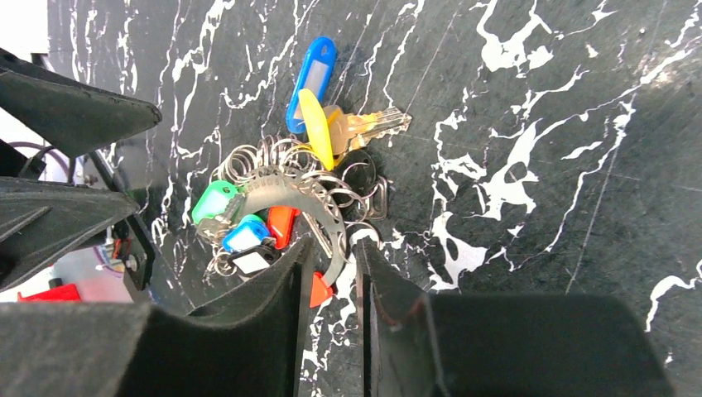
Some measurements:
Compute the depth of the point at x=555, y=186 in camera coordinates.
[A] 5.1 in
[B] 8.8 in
A
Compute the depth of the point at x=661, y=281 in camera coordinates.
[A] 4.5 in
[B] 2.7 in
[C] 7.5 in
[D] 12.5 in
A
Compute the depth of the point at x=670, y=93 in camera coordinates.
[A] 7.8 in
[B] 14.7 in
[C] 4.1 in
C
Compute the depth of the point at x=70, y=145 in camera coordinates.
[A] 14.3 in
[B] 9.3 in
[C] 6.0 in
B
